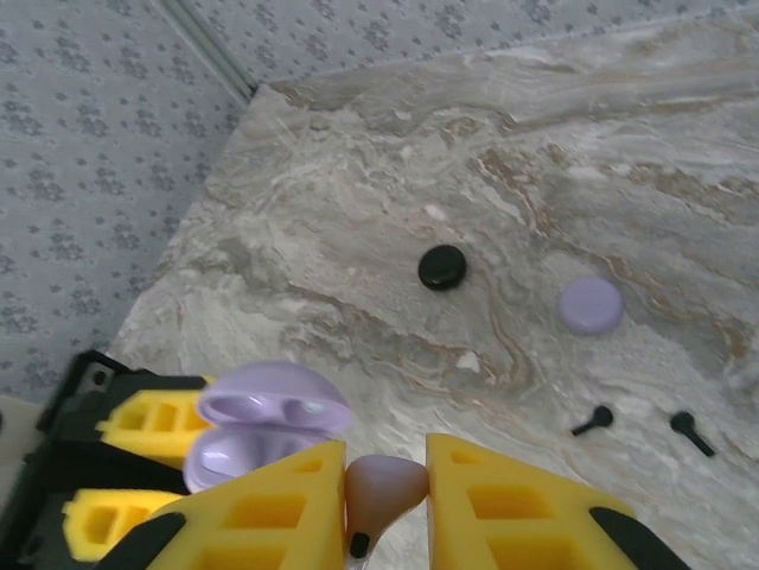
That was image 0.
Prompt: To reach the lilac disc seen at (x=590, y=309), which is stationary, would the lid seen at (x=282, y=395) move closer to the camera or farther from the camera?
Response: farther

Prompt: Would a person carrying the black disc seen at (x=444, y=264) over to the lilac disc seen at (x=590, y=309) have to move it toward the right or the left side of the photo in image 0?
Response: right

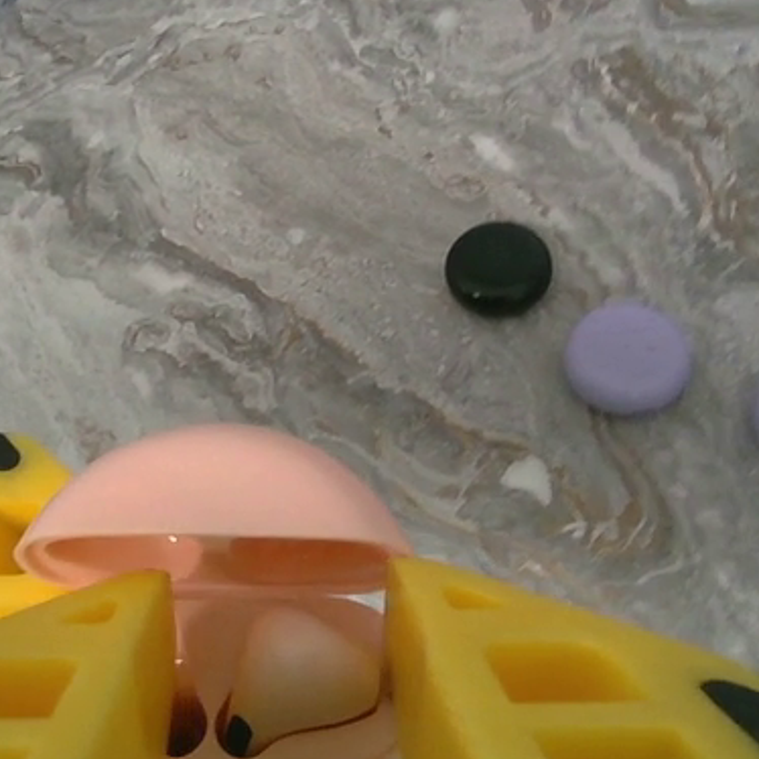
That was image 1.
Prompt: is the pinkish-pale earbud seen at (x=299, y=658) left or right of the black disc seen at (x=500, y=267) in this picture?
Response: left

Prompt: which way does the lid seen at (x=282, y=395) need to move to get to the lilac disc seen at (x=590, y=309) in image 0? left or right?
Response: right

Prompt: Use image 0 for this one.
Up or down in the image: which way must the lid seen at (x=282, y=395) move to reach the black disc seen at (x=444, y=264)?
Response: up

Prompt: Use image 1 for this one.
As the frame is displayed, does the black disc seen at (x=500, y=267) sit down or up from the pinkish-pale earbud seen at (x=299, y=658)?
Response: up

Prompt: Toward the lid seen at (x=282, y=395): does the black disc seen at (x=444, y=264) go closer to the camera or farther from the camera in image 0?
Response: closer

